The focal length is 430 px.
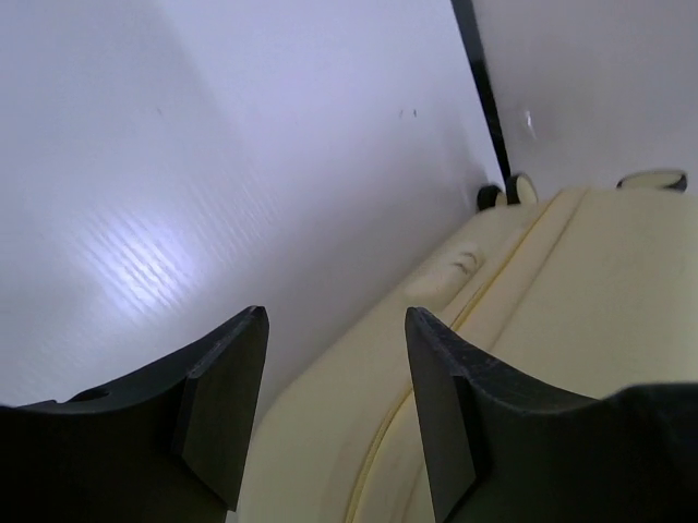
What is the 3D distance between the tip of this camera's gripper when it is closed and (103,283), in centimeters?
12.7

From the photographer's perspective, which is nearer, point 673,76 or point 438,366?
point 438,366

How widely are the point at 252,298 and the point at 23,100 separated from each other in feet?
0.485

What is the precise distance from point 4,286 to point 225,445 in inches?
5.58

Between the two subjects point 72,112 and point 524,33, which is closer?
point 72,112

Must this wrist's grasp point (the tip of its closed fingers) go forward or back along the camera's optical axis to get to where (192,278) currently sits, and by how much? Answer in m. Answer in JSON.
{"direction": "forward", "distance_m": 0.088}

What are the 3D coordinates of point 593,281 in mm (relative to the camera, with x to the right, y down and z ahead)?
(147, 8, 257)

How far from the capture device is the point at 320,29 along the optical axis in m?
0.305

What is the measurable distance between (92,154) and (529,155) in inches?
19.73

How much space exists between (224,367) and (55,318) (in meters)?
0.137

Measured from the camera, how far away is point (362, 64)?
0.340 meters

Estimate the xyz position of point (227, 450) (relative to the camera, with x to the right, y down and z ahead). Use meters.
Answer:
(-0.030, 0.044, 0.103)

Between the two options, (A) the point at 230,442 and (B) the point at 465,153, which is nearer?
(A) the point at 230,442

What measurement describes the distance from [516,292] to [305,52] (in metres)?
0.216

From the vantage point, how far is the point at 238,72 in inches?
10.07

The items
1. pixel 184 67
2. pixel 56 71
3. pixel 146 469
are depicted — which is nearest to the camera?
pixel 146 469

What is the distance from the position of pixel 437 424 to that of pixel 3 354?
183 mm

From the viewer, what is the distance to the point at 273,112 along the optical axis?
0.276 meters

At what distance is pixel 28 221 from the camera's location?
0.182m

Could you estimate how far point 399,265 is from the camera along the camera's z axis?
385 mm

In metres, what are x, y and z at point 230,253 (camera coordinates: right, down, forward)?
(-0.073, -0.009, 0.256)

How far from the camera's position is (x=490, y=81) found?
510 millimetres

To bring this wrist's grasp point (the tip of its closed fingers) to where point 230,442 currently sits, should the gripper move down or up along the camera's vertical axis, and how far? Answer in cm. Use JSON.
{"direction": "down", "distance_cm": 2.7}

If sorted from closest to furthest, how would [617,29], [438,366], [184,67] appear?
[438,366]
[184,67]
[617,29]

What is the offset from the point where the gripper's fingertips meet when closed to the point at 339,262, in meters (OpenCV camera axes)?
(-0.004, -0.021, 0.177)

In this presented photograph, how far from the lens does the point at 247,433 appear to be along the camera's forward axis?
0.120 m

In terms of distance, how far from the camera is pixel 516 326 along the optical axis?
9.56 inches
